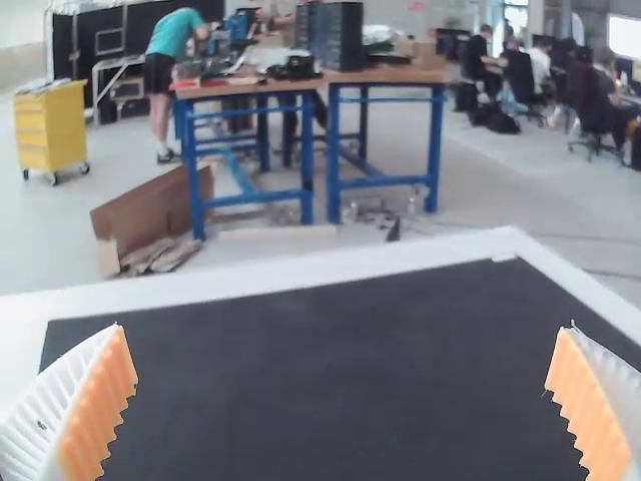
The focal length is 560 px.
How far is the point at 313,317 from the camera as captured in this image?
3.139ft

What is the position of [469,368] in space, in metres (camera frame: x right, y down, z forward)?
(0.189, 0.180, 0.813)

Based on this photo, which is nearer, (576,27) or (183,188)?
(183,188)

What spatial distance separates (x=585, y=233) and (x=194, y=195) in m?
2.594

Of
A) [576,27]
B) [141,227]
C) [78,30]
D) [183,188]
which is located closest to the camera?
[141,227]

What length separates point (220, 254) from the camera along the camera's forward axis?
117.69 inches

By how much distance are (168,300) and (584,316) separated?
0.784 metres

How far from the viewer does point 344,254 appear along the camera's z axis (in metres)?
1.206

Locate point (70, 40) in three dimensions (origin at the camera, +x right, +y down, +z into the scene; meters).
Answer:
(-4.240, -3.240, 6.916)

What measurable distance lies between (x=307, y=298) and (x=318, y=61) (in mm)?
2703

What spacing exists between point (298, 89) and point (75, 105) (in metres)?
2.752

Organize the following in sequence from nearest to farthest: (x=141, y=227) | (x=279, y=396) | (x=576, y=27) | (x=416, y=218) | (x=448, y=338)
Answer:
1. (x=279, y=396)
2. (x=448, y=338)
3. (x=141, y=227)
4. (x=416, y=218)
5. (x=576, y=27)

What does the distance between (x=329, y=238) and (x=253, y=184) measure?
93.7 cm

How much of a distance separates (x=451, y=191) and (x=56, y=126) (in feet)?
11.587

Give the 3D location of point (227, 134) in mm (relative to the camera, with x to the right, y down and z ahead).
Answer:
(-1128, -1111, 5120)

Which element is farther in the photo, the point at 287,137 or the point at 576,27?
the point at 576,27

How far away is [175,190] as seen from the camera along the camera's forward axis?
3.176 metres

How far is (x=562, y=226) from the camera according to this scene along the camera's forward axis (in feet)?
11.889

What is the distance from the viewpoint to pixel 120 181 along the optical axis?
440.7cm

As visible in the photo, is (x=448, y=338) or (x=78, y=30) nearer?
(x=448, y=338)

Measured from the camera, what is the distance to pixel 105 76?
700.2 cm

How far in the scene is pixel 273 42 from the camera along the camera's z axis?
3.907m

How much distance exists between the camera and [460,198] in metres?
4.086
